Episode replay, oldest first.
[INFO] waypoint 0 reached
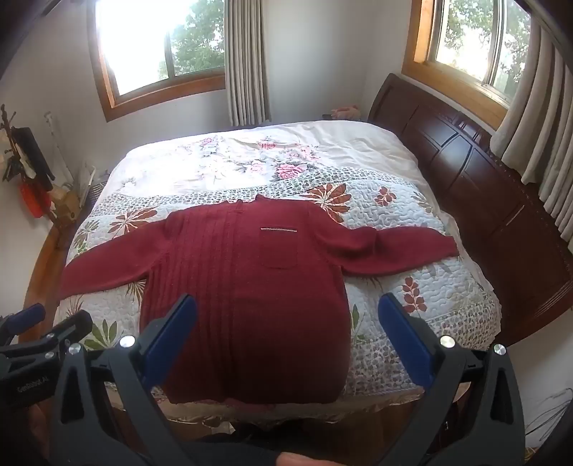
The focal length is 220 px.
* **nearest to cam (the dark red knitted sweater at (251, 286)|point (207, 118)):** The dark red knitted sweater at (251, 286).
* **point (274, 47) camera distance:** 1339 millimeters.
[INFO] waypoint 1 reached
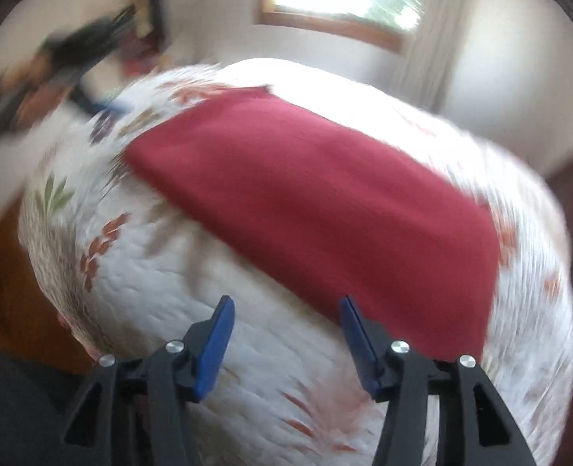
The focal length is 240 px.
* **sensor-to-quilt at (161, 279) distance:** 206 millimeters.
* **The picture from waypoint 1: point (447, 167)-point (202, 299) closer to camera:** Point (202, 299).
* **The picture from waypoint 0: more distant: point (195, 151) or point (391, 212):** Point (195, 151).
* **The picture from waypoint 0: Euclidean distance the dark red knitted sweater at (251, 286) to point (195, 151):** 1124 millimeters.
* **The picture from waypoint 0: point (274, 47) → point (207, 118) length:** 931 millimeters.
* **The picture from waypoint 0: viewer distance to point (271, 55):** 1398 millimeters.
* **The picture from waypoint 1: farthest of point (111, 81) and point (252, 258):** Point (111, 81).
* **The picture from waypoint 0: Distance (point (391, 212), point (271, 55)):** 1704 millimeters.
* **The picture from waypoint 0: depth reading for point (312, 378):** 383 millimeters.
